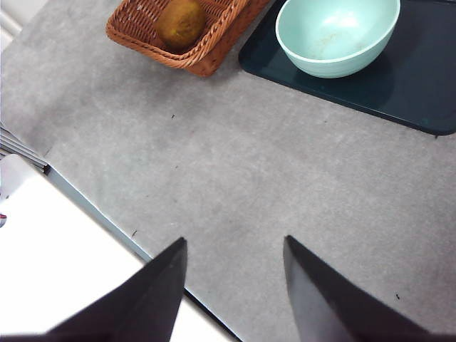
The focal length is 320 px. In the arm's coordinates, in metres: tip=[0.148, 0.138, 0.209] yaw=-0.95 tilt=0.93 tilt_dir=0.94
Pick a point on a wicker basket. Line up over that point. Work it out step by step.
Wicker basket: pixel (130, 28)
Where the gripper would land: (317, 301)
Offset right in the image ≈ -0.216 m
Offset up in the image ≈ 0.372 m
Image right, in the arm's axes = (cos(yaw), sin(yaw)) = (cos(-0.95), sin(-0.95)) = (0.582, -0.813)
Image up, in the arm's axes = (-sin(yaw), cos(yaw)) = (0.813, 0.582)
Move = offset right * image right + offset up * image up = -0.216 * (0.582, -0.813) + 0.372 * (0.813, 0.582) = (0.177, 0.392) m
New position = tip + move = (0.148, 0.138) + (0.177, 0.392) = (0.325, 0.530) m
Length of the move = sqrt(0.177^2 + 0.392^2) = 0.430 m
Lined up before moving (within 0.02 m)? 0.430 >= 0.02, so no
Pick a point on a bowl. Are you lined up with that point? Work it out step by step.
Bowl: pixel (331, 38)
Where the gripper would land: (317, 301)
Offset right in the image ≈ 0.052 m
Offset up in the image ≈ 0.280 m
Image right, in the arm's axes = (cos(yaw), sin(yaw)) = (cos(-0.95), sin(-0.95)) = (0.582, -0.813)
Image up, in the arm's axes = (-sin(yaw), cos(yaw)) = (0.813, 0.582)
Move = offset right * image right + offset up * image up = 0.052 * (0.582, -0.813) + 0.280 * (0.813, 0.582) = (0.258, 0.121) m
New position = tip + move = (0.148, 0.138) + (0.258, 0.121) = (0.406, 0.259) m
Length of the move = sqrt(0.258^2 + 0.121^2) = 0.285 m
Lined up (within 0.02 m)? 0.285 >= 0.02, so no
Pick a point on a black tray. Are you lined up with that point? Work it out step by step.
Black tray: pixel (406, 88)
Where the gripper would land: (317, 301)
Offset right in the image ≈ 0.111 m
Offset up in the image ≈ 0.195 m
Image right, in the arm's axes = (cos(yaw), sin(yaw)) = (cos(-0.95), sin(-0.95)) = (0.582, -0.813)
Image up, in the arm's axes = (-sin(yaw), cos(yaw)) = (0.813, 0.582)
Move = offset right * image right + offset up * image up = 0.111 * (0.582, -0.813) + 0.195 * (0.813, 0.582) = (0.223, 0.023) m
New position = tip + move = (0.148, 0.138) + (0.223, 0.023) = (0.371, 0.161) m
Length of the move = sqrt(0.223^2 + 0.023^2) = 0.224 m
Lined up (within 0.02 m)? 0.224 >= 0.02, so no
